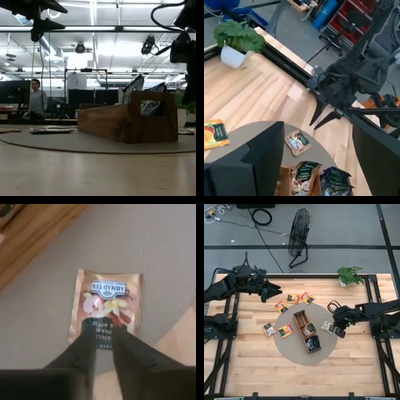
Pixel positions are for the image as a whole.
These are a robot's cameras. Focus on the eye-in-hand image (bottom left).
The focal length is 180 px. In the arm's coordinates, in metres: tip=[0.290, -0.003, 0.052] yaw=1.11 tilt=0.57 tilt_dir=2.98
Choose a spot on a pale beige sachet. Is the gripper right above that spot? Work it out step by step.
Pale beige sachet: at (105, 307)
Where the gripper would land: (111, 334)
Error right in the picture: about -0.005 m
Error up in the picture: about 0.024 m
Picture right, in the arm's axes = (cos(yaw), sin(yaw)) = (cos(1.11), sin(1.11)) = (0.445, 0.896)
Picture up, in the arm's axes = (-sin(yaw), cos(yaw)) = (-0.896, 0.445)
Move = error right * picture right + error up * picture up = -0.005 * (0.445, 0.896) + 0.024 * (-0.896, 0.445) = (-0.024, 0.006) m
Target = tip + move = (0.290, -0.003) + (-0.024, 0.006) = (0.266, 0.003) m
Length of the move = sqrt((-0.024)^2 + 0.006^2) = 0.025 m
Lined up (within 0.02 m)? 0.025 >= 0.02, so no
